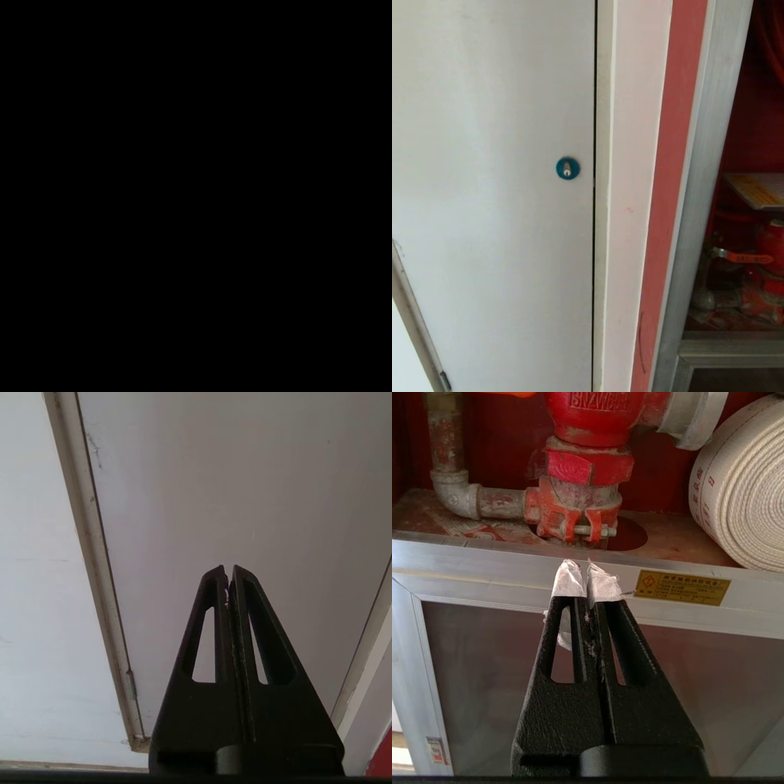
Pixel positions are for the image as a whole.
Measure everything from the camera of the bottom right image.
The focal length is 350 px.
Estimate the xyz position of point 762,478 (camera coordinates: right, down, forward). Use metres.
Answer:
(0.156, -0.098, 0.334)

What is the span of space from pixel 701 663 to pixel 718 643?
0.04 metres

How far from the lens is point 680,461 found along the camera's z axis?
432 mm

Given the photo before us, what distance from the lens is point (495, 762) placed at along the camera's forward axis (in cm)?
58.1

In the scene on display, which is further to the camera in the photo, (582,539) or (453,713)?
(453,713)

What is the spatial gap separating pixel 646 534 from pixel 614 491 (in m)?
0.08

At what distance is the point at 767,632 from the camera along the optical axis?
15.45 inches

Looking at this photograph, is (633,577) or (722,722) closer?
(633,577)

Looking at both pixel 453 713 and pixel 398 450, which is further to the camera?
pixel 453 713

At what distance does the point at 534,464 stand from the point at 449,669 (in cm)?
27.7

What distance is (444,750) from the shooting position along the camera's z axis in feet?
1.81

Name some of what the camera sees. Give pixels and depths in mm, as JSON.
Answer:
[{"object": "yellow label", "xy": [682, 586], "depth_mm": 357}, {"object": "valve", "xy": [588, 424], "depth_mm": 309}]

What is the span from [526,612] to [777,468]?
0.27 metres

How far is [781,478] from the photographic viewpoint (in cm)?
33.7

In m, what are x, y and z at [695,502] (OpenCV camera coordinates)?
(0.116, -0.093, 0.400)

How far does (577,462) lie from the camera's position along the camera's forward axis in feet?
1.08

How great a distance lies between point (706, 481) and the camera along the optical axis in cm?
36.7

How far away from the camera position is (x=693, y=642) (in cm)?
40.8
